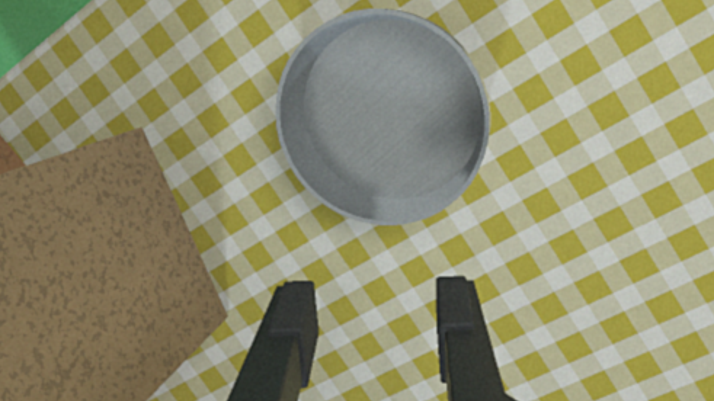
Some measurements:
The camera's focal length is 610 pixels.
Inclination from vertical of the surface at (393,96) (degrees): 90
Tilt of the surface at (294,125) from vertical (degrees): 10
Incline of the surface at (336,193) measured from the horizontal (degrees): 82
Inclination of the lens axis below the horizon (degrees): 64
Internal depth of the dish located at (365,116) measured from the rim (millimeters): 17
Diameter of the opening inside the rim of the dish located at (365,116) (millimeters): 73
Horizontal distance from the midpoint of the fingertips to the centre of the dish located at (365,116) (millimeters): 35
